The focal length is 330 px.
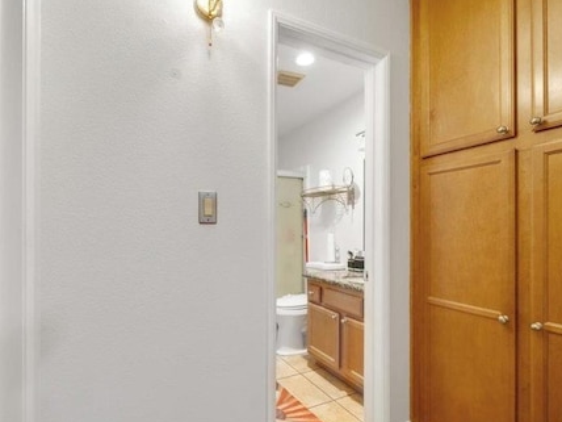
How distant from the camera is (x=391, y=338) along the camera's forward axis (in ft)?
5.73

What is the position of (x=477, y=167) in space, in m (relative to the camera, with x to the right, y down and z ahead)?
(0.88, -0.19, 1.55)

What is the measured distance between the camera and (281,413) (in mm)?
2049

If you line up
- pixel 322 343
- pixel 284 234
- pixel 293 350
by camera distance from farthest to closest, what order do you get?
pixel 284 234, pixel 293 350, pixel 322 343

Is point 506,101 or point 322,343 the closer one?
point 506,101

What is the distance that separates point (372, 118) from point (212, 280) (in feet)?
3.93

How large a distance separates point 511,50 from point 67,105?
1707 millimetres

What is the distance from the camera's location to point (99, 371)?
104cm

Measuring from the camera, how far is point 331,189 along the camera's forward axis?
132 inches

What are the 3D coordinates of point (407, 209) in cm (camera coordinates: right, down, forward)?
(68, 0, 184)

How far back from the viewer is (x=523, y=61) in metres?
1.41

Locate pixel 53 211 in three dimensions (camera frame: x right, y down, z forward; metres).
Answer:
(-0.73, 0.00, 1.00)

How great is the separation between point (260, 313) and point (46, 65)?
45.3 inches

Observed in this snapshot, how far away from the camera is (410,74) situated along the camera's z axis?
1883mm

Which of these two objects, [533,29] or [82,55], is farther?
[533,29]

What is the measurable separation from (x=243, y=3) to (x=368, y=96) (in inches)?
31.9

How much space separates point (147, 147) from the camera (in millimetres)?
1157

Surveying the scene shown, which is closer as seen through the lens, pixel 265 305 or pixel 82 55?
pixel 82 55

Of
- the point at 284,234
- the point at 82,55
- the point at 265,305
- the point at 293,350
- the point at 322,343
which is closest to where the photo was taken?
the point at 82,55

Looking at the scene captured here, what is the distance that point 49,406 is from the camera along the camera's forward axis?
96cm

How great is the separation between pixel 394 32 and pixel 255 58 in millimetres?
906

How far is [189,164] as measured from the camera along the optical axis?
1231 millimetres

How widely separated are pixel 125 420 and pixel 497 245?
1607 mm
